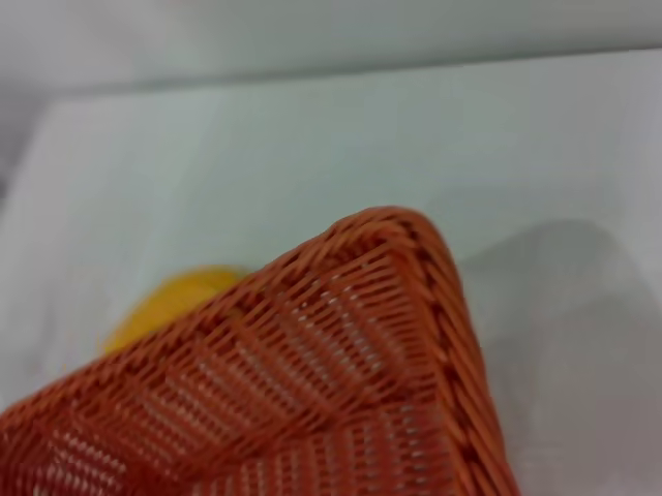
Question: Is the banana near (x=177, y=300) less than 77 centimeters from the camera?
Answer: Yes.

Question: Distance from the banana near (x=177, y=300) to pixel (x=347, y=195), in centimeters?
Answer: My estimate is 15.5 centimeters.

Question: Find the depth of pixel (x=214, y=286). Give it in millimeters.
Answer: I'd say 467 millimeters.

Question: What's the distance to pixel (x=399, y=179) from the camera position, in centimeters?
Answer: Depth: 43.0 centimeters.

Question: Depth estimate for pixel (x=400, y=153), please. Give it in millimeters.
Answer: 439 millimeters.

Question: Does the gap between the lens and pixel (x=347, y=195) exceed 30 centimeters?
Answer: Yes.

